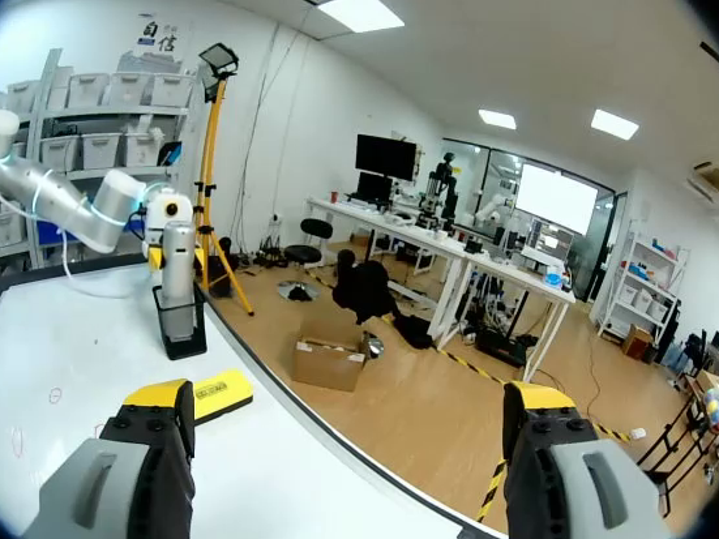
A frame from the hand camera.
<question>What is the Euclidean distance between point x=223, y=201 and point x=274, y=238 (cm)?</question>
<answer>roughly 78.9 centimeters</answer>
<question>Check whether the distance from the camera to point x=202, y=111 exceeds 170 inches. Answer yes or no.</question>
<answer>no</answer>
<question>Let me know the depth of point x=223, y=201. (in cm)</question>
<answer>roughly 239.4 centimeters</answer>
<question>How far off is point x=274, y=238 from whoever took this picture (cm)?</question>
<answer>roughly 303.3 centimeters</answer>
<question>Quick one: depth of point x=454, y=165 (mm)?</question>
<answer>roughly 5360 millimeters</answer>
